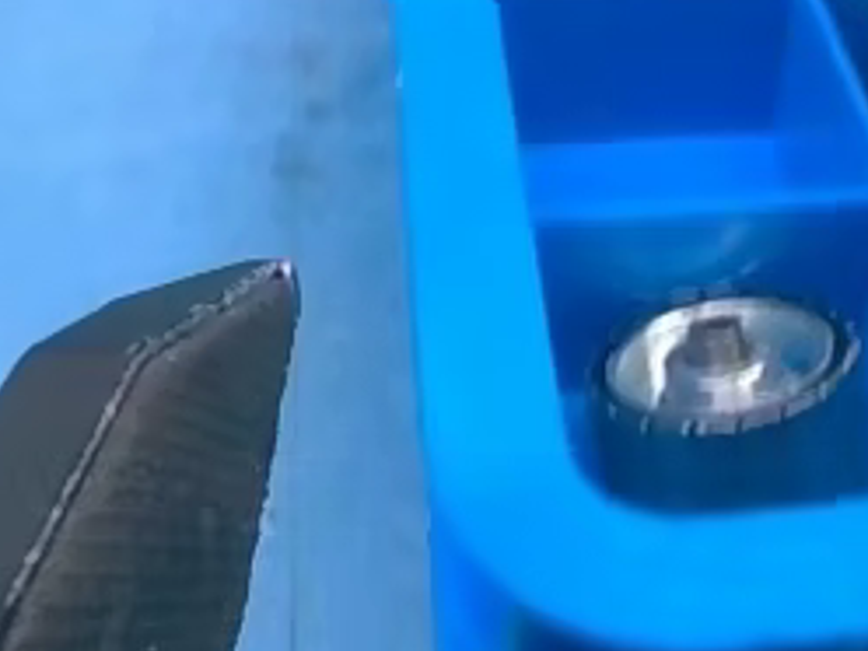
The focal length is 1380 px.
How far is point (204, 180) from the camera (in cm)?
23.3
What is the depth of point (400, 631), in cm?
17.2
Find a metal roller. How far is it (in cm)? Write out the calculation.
Location: (733, 407)
Opposite edges: (600, 415), (858, 390)
Size in pixels = √((858 - 600)² + (415 - 390)²) = 259 px
Real size ≈ 3.3 cm
Depth = focal length · real size / size in pixels = 1380 · 3.3 / 259 = 17.6 cm
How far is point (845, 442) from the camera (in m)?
0.174
